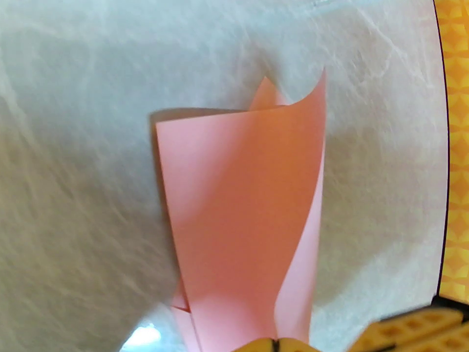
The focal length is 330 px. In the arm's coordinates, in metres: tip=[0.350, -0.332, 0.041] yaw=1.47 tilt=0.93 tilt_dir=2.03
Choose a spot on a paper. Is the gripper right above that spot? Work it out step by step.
Paper: pixel (246, 195)
Spot straight below the gripper: (189, 310)
Error right in the image ≈ 0.026 m
Error up in the image ≈ 0.040 m
Image right, in the arm's axes = (cos(yaw), sin(yaw)) = (cos(1.47), sin(1.47)) = (0.101, 0.995)
Image up, in the arm's axes = (-sin(yaw), cos(yaw)) = (-0.995, 0.101)
Move = error right × image right + error up × image up = 0.026 × (0.101, 0.995) + 0.040 × (-0.995, 0.101) = (-0.037, 0.030) m
New position = tip + move = (0.350, -0.332) + (-0.037, 0.030) = (0.313, -0.302) m
Length of the move = √((-0.037)² + 0.030²) = 0.048 m
Lined up (within 0.02 m)? 0.048 ≥ 0.02, so no
